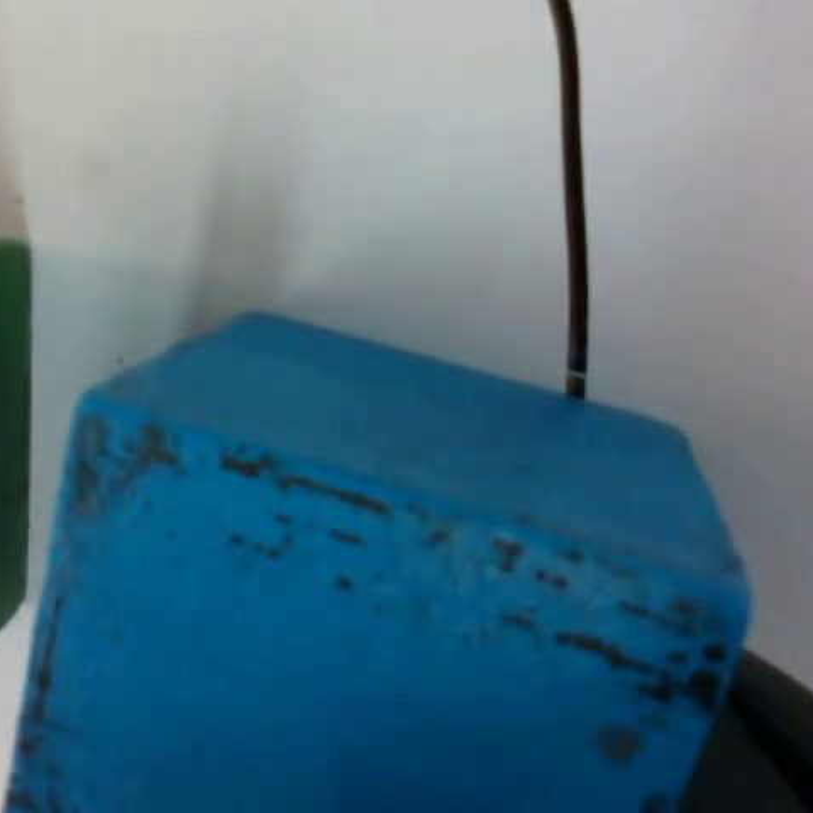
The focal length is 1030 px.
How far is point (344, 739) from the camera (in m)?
0.09
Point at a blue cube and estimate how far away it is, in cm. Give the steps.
Pixel: (366, 576)
Opposite edges: (49, 563), (741, 563)
Size in pixels = 741 − 49 = 692 px
Actual size ≈ 5.5 cm
Distance from the camera = focal length × actual size ÷ size in pixels = 1030 × 5.5 ÷ 692 = 8.2 cm
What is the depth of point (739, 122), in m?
0.11
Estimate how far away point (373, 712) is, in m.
0.08
